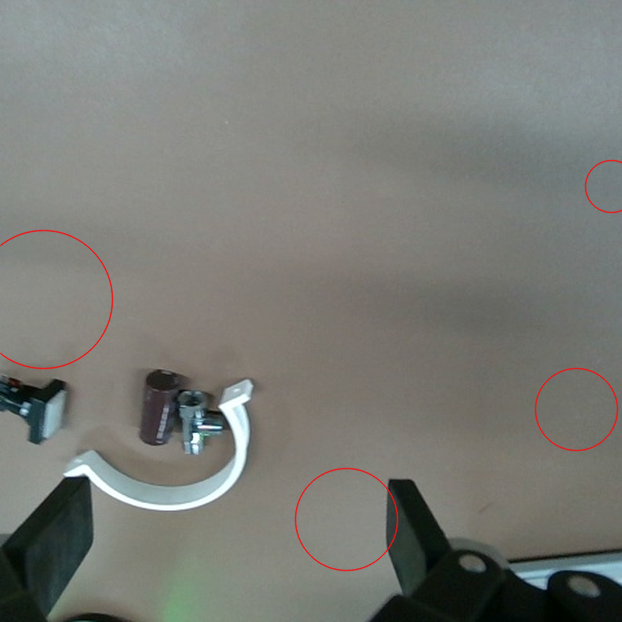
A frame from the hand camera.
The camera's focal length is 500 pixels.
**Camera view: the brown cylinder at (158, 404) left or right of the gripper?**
left

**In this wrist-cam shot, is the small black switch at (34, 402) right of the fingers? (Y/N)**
N

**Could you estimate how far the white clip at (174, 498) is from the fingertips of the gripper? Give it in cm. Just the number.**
34.9

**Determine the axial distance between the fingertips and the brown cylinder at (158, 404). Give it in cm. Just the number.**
25.2

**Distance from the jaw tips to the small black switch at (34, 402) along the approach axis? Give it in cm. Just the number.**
25.6

